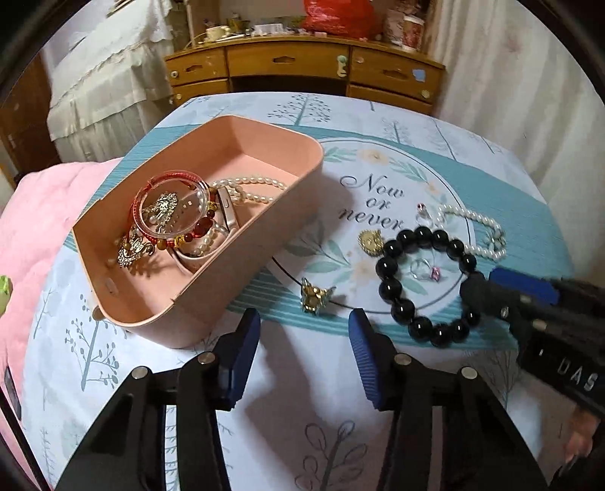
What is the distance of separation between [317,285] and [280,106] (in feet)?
0.918

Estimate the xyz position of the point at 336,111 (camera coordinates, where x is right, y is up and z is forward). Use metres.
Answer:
(0.050, 0.202, 0.278)

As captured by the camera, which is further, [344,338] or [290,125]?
[290,125]

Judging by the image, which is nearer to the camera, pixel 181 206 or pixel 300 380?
pixel 300 380

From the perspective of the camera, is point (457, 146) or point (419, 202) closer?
point (419, 202)

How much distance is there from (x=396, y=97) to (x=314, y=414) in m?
0.950

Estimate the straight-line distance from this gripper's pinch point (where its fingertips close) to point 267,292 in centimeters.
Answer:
2.6

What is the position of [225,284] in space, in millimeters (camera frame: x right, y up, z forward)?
(-41, -15, 119)

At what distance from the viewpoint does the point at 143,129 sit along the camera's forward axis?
870 mm

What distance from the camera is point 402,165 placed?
213mm

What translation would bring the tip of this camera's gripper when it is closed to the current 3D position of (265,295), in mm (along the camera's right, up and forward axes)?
(-22, 10, 10)

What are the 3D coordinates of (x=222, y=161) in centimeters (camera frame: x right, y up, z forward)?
(-7.7, 9.4, 20.8)

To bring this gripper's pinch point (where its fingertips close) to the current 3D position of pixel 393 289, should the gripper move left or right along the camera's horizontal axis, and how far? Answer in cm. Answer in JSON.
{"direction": "right", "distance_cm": 5.5}

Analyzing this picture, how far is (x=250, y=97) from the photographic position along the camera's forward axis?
0.314 meters

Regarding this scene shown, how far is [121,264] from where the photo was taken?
0.464ft

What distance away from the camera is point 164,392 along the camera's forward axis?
61 mm

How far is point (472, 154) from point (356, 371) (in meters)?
0.330

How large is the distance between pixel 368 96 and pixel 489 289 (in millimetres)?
883

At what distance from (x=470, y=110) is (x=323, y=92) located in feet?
1.831

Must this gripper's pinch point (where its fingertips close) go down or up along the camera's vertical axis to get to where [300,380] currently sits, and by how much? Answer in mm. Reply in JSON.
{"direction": "down", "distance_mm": 33}

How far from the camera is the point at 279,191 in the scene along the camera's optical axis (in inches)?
7.33

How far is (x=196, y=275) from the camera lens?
0.314 ft

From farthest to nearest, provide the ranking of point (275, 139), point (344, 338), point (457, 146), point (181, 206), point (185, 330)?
point (457, 146) → point (275, 139) → point (181, 206) → point (344, 338) → point (185, 330)

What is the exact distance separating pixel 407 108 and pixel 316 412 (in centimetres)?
96.0

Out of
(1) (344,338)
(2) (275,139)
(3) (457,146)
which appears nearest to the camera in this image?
(1) (344,338)

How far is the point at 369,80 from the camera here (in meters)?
0.643

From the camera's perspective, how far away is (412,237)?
0.497ft
